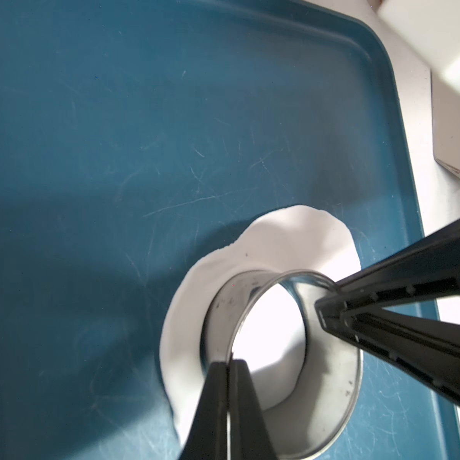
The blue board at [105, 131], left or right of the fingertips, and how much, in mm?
Probably 54 millimetres to the left.
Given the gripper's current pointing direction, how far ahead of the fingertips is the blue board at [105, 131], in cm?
Roughly 5.2 centimetres.
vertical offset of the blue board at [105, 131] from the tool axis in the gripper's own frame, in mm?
Move 72 millimetres up.
